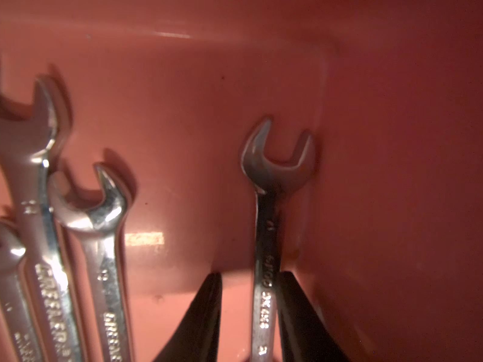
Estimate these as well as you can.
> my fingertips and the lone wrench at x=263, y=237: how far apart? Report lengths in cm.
2.7
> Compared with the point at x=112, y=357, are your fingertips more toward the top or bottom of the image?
top
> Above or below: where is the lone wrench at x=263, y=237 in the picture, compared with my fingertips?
above
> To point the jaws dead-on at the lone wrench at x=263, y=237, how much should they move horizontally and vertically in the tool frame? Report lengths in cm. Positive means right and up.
(0.5, 2.5)
